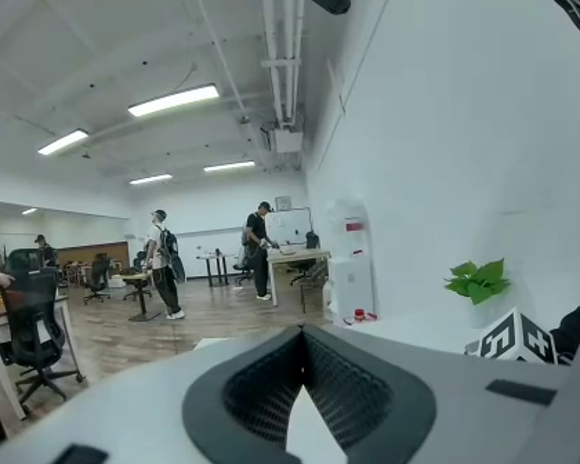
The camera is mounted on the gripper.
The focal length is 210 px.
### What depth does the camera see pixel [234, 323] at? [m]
roughly 2.683 metres

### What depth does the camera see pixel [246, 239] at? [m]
roughly 3.641 metres

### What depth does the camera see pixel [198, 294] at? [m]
roughly 4.272 metres

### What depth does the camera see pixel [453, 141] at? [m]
roughly 0.584 metres

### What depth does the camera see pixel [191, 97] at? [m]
roughly 2.071 metres

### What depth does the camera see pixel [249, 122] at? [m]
roughly 2.946 metres

